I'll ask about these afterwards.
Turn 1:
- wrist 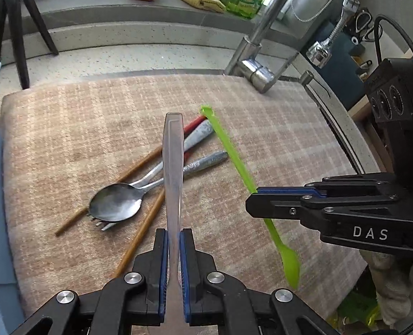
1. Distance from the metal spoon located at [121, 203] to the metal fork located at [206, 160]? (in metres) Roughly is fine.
0.10 metres
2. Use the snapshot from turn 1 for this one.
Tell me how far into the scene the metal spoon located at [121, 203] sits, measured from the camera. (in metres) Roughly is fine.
0.18 metres
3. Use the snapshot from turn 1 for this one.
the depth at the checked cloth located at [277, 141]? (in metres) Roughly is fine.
0.31 metres
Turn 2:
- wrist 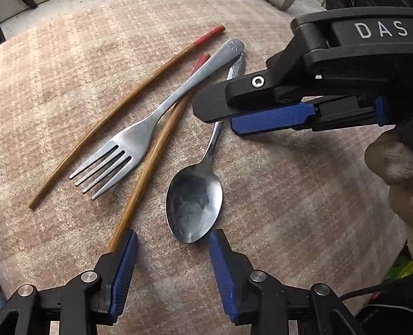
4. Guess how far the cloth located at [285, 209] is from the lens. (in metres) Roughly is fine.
0.15 metres
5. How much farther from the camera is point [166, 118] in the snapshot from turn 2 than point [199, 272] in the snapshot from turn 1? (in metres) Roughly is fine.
0.06 metres
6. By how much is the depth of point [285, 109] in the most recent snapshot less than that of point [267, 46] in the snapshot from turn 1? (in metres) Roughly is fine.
0.40 metres
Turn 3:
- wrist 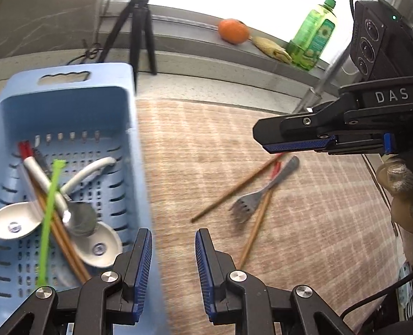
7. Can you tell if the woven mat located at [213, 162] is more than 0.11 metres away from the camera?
yes
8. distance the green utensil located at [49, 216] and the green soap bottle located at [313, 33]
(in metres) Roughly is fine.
0.67 metres
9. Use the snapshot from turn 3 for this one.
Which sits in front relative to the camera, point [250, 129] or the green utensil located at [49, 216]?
the green utensil located at [49, 216]
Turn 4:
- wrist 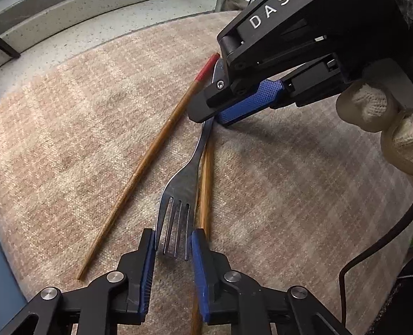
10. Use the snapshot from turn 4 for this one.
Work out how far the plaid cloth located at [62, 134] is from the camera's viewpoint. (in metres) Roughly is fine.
0.14 metres
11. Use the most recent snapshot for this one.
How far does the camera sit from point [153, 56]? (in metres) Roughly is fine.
0.18 metres
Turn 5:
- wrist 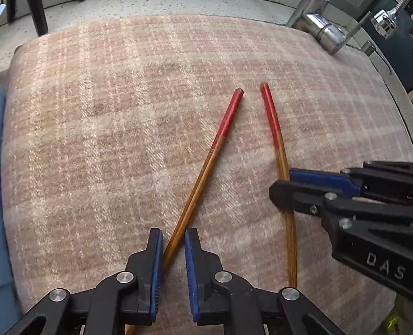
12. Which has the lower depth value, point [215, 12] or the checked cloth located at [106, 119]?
the checked cloth located at [106, 119]
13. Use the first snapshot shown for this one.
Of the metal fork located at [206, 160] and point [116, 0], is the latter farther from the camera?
yes
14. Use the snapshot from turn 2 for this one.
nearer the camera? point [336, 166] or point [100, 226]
point [100, 226]
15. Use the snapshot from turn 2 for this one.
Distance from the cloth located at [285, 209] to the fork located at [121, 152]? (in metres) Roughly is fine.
0.12 metres
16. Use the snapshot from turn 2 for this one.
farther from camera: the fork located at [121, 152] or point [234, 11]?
point [234, 11]
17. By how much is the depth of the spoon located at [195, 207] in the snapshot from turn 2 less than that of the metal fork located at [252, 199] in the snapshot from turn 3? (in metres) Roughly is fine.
0.13 metres
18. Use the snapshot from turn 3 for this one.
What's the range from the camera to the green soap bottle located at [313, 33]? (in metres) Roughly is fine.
0.46 metres
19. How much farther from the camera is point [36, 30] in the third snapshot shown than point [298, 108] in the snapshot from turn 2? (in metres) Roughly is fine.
0.12 metres
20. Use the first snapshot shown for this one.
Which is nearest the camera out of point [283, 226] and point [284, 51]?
point [283, 226]
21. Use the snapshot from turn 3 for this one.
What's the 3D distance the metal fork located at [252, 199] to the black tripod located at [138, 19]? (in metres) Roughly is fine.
0.31 metres
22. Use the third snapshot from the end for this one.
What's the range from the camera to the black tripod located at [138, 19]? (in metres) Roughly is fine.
0.27 metres
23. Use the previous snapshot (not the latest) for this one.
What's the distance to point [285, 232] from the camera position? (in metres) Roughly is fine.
0.15 metres
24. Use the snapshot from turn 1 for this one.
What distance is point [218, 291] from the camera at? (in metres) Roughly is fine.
0.07 metres
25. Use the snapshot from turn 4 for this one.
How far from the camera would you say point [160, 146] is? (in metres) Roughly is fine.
0.15 metres
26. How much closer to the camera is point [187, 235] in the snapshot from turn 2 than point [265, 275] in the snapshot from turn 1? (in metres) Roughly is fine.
0.09 metres
